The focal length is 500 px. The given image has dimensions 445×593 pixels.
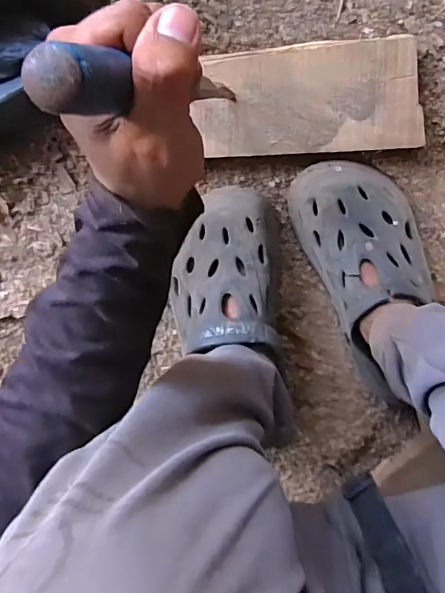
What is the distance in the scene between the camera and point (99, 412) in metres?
0.30

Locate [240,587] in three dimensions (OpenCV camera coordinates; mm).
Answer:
(7, 96, 192)

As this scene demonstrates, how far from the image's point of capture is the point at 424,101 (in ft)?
1.58

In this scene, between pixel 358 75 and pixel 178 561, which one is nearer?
pixel 178 561

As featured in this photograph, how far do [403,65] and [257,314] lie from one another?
11.43 inches

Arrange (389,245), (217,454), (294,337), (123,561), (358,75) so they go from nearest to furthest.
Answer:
(123,561)
(217,454)
(358,75)
(389,245)
(294,337)

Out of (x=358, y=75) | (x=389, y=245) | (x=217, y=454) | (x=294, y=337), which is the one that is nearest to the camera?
(x=217, y=454)

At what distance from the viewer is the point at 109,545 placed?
0.18m

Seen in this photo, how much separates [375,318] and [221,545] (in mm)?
331

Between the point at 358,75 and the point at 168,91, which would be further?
the point at 358,75

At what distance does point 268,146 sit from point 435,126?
0.18 metres

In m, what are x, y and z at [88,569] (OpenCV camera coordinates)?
(-0.039, 0.080, 0.174)

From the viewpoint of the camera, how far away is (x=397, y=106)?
457 millimetres

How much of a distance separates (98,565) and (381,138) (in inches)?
16.89

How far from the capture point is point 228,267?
1.688 feet

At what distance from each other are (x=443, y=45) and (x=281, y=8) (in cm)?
17.5

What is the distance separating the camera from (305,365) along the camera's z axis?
1.996ft

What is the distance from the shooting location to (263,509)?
23.6cm

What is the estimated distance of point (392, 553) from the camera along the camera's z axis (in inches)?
12.90

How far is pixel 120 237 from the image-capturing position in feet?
0.83

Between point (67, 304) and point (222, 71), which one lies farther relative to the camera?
point (222, 71)

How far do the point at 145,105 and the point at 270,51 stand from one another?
333 mm

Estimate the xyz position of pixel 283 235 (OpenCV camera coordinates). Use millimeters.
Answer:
(69, -70, 548)
